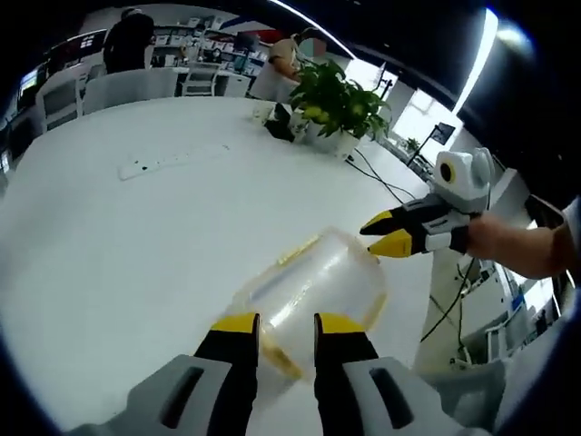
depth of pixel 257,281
0.230 m
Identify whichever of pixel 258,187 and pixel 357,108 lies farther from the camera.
pixel 357,108
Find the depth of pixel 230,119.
0.581 m
